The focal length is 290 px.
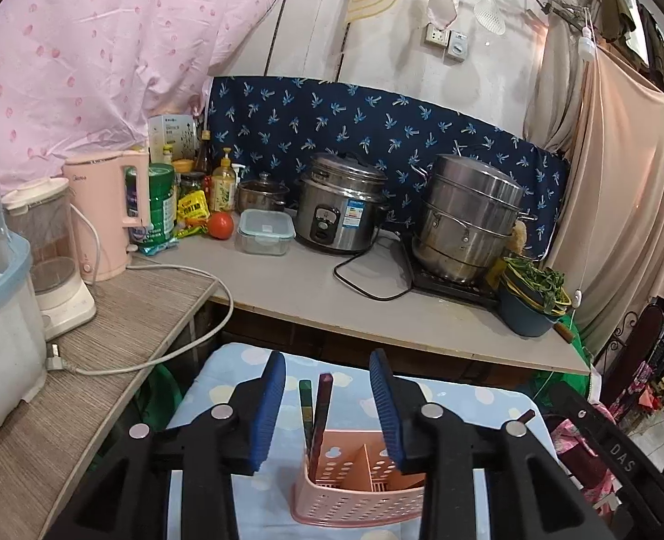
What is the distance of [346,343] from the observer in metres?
0.633

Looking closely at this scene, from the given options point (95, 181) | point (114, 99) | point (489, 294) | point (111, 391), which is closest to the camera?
point (111, 391)

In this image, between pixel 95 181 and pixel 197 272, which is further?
pixel 197 272

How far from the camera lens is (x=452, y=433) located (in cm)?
6.5

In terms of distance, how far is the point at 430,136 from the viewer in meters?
0.894

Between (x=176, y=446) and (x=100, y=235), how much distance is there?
21.12 inches

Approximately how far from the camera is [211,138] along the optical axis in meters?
0.970

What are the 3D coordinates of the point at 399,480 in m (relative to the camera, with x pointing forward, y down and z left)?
(0.284, 0.265, -0.087)

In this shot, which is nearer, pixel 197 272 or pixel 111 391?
pixel 111 391

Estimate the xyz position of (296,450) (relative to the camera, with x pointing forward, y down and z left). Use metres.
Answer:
(0.336, 0.246, 0.048)

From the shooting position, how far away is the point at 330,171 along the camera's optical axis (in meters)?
0.742

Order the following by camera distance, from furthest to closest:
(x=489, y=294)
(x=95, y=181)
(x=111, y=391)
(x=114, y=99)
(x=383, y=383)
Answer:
(x=489, y=294), (x=114, y=99), (x=95, y=181), (x=111, y=391), (x=383, y=383)

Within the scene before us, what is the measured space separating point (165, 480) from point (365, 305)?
59.3cm

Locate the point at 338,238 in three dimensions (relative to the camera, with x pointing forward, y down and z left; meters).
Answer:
(0.790, -0.088, -0.017)

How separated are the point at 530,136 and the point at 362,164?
80.9 cm

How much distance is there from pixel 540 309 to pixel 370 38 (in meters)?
1.098

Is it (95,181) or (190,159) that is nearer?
(95,181)

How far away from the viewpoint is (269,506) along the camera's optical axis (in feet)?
0.824

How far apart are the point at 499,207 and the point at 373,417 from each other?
0.575 meters

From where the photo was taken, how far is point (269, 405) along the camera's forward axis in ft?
0.287

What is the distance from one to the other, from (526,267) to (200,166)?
1.049 m

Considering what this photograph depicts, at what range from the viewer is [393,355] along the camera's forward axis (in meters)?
0.619

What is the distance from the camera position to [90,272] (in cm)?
41.5
